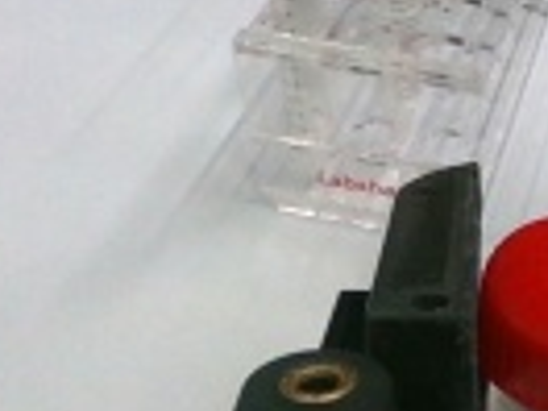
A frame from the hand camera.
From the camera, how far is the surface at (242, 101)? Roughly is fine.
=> 38 cm
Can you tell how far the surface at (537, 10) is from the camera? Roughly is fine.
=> 39 cm
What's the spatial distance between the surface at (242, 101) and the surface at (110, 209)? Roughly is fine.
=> 7 cm
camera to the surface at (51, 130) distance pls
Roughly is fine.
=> 38 cm
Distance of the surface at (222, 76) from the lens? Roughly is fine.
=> 40 cm
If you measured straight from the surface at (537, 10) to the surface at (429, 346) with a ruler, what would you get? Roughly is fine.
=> 35 cm
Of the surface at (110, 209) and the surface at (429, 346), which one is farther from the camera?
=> the surface at (110, 209)
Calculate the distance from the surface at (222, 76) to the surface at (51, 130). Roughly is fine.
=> 7 cm
